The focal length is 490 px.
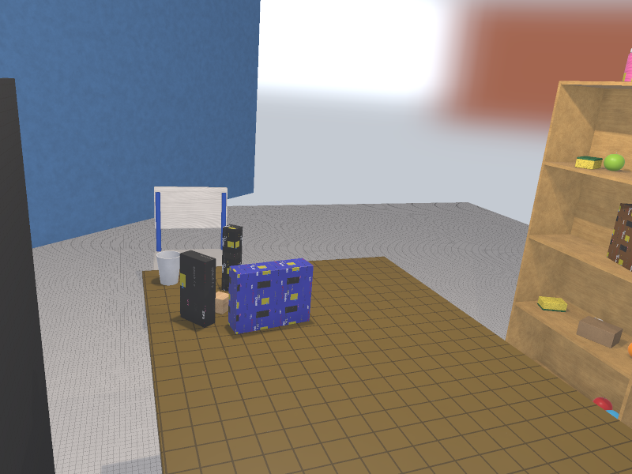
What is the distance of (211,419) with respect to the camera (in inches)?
35.67

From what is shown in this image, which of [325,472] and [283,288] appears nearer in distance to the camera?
[325,472]

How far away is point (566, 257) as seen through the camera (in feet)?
7.00

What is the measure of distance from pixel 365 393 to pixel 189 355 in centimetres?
40.5

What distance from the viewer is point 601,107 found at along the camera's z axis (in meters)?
1.95

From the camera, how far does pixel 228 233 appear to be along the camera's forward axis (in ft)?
4.62

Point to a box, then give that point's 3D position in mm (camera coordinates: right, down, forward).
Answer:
(197, 287), at (-295, 127, 1218)

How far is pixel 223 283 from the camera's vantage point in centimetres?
145.8

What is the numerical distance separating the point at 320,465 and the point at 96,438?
5.244 ft

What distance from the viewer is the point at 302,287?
4.169ft

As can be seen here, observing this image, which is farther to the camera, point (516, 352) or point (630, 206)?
point (630, 206)

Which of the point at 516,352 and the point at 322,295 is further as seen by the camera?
the point at 322,295

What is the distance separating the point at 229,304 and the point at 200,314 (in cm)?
7.6

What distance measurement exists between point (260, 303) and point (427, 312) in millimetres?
509

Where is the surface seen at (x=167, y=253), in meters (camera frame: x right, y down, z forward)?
(-0.456, 0.050, 1.500)

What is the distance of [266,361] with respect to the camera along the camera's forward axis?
1108 mm

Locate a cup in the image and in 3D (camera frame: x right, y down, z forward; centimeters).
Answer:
(168,267), at (-43.7, 9.0, 144.8)

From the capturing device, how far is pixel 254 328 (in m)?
1.24

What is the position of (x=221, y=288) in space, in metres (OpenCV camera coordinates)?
(-0.286, 0.157, 1.478)
